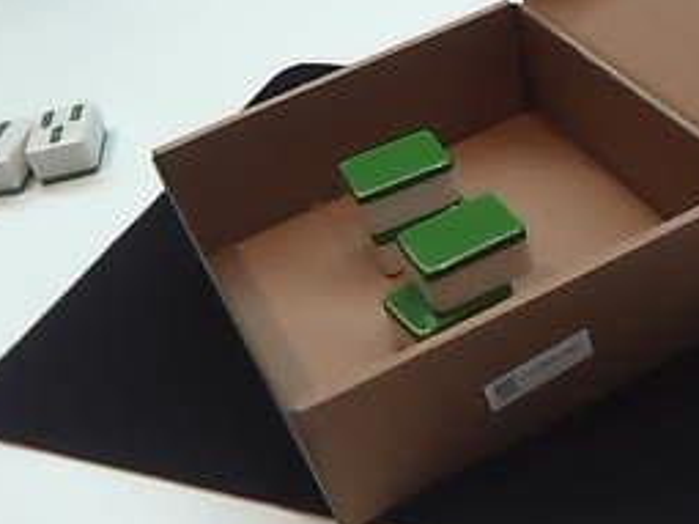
Q: Determine the physical width of the mahjong tile @ column 64, row 146. Give it in centimeters. Answer in JSON.
A: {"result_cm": 4.2}
Q: I'd like the distance from the camera to the mahjong tile @ column 64, row 146. Give it in centimeters. Answer in JSON.
A: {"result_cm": 66.6}
